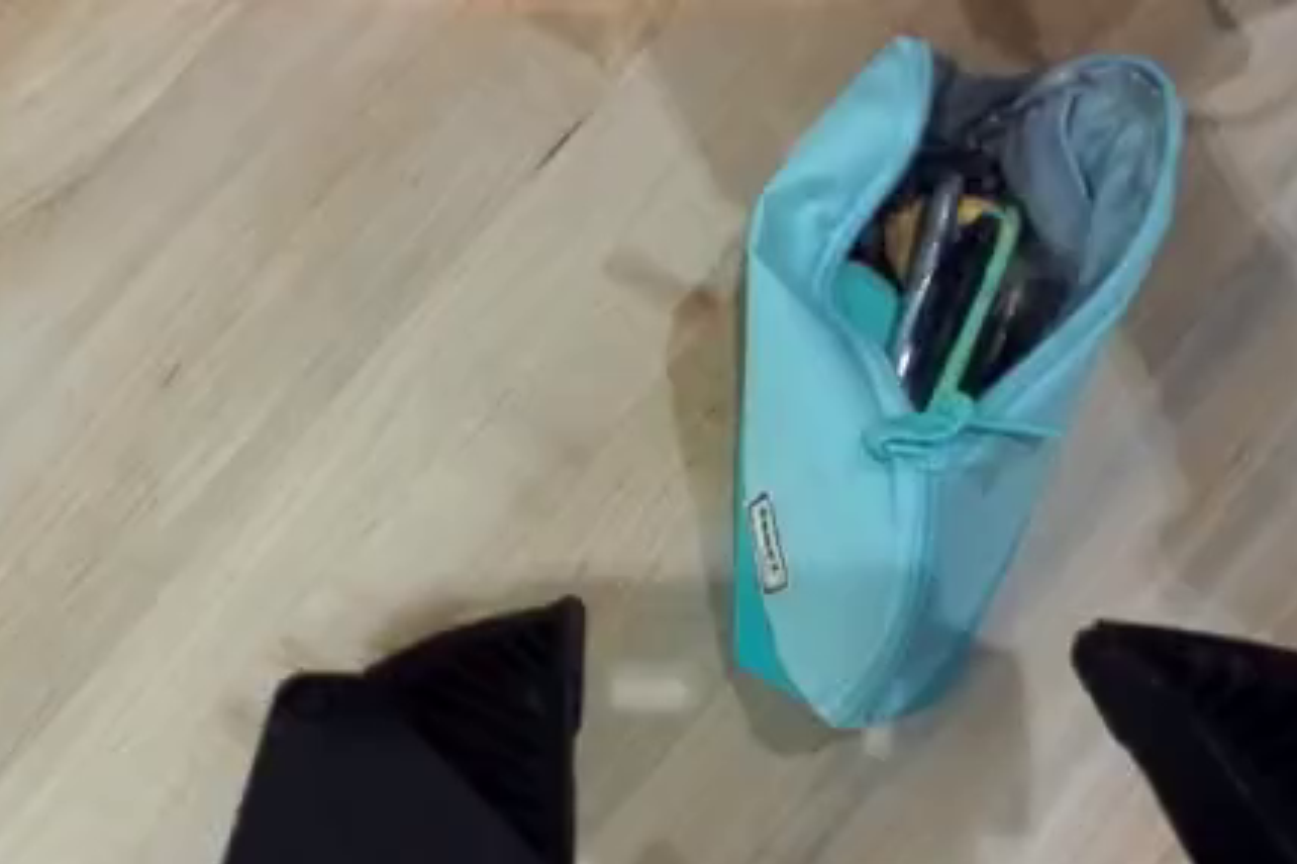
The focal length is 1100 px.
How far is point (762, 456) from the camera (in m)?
0.368
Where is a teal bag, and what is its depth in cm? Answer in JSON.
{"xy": [886, 489], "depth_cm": 32.7}
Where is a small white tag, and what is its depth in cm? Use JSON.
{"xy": [771, 571], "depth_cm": 36.9}
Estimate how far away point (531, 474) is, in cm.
41.8
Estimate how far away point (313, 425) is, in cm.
42.4
